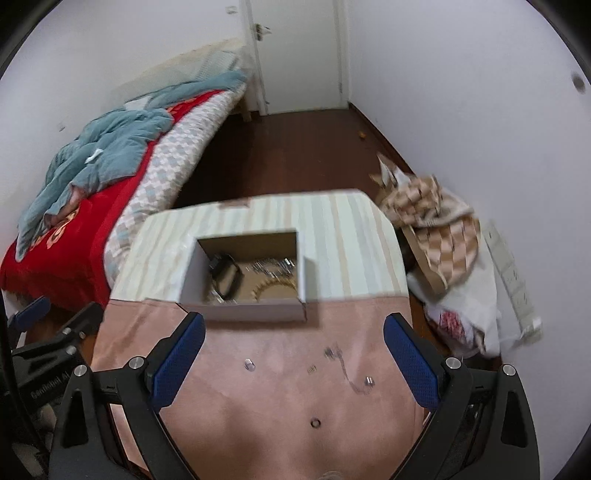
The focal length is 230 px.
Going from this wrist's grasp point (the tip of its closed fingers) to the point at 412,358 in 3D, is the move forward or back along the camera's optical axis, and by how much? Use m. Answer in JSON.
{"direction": "back", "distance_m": 0.052}

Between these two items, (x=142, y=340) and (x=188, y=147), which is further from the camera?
(x=188, y=147)

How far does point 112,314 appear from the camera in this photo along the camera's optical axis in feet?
1.119

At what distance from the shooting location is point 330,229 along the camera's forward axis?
0.420 meters

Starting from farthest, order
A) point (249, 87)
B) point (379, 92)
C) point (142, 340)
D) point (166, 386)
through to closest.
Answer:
point (249, 87) → point (379, 92) → point (142, 340) → point (166, 386)

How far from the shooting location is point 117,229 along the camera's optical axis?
0.450 m

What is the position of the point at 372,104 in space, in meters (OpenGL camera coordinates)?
(0.617, 1.157, -1.452)

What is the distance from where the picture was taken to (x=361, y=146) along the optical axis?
4.798 feet

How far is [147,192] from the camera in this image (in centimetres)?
56.0

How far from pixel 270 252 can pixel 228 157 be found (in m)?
1.420

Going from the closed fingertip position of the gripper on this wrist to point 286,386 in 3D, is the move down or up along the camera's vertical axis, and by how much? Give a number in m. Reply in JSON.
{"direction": "down", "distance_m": 0.144}

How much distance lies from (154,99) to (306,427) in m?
2.415

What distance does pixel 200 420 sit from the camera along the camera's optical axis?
0.233 metres

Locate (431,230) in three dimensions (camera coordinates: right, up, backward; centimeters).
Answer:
(48.7, 6.9, -69.7)

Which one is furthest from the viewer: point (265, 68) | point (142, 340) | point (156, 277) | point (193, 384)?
point (265, 68)

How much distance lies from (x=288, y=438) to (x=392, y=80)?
1621mm

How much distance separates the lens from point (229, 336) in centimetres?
31.4

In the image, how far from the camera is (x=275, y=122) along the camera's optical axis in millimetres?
1898

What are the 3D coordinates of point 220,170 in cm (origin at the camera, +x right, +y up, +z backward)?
(-50.0, 54.3, -142.5)

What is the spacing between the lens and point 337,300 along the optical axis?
33.4cm

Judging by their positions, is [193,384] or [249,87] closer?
[193,384]

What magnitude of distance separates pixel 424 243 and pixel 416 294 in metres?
0.187

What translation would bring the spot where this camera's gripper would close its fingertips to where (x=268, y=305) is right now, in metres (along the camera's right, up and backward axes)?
(-0.033, -0.030, -0.142)

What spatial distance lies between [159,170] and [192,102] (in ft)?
2.901

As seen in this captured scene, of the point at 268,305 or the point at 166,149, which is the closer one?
the point at 268,305

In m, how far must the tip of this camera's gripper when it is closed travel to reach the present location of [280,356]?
0.196

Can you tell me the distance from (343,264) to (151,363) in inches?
13.23
